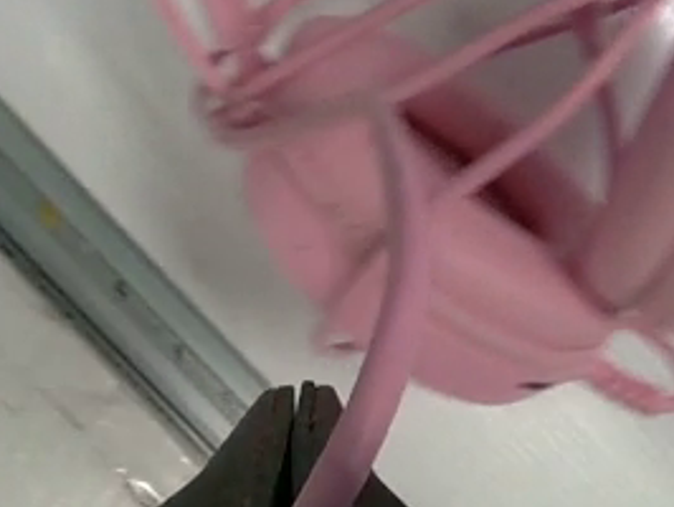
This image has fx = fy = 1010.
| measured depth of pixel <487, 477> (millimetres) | 328 |
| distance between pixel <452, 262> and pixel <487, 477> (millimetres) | 126 |
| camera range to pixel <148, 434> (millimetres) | 331 |
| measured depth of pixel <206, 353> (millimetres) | 329 |
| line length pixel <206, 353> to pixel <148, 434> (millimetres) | 34 |
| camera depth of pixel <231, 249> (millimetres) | 325 |
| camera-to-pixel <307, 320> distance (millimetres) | 327 |
